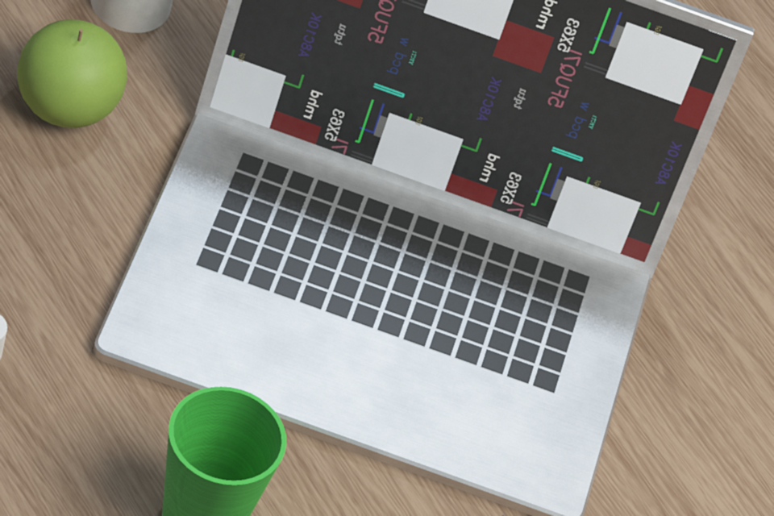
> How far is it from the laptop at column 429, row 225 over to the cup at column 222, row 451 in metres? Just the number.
0.28
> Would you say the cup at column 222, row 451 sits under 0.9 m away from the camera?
no
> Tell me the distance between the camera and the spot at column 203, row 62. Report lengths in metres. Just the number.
2.25
